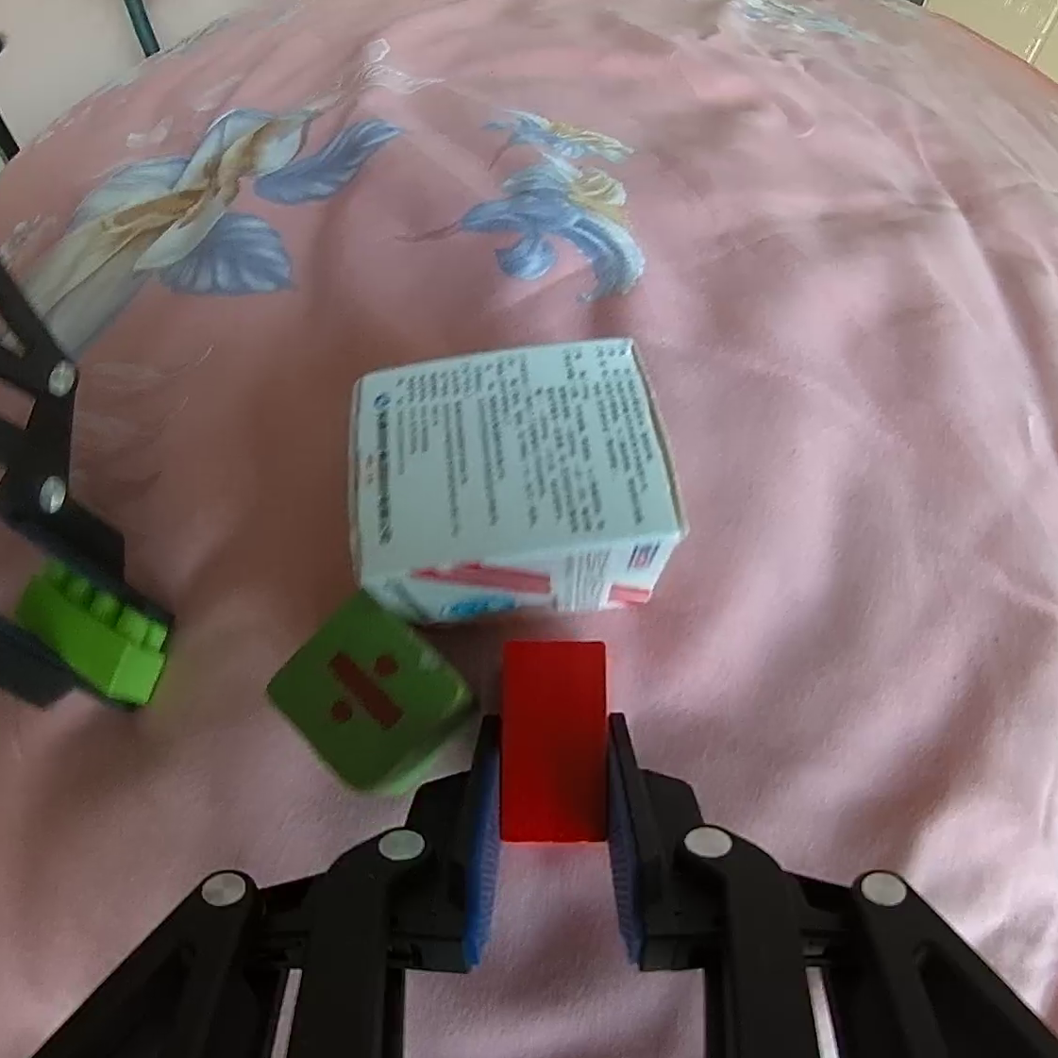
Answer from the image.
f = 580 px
In physical terms, which is narrower: the red block at x=555, y=708 or the white carton at x=512, y=478? Answer in JSON. Answer: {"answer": "red block"}
Taking the red block at x=555, y=708 as the starting point, is the white carton at x=512, y=478 up or down in the frame? Answer in JSON. Answer: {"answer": "up"}
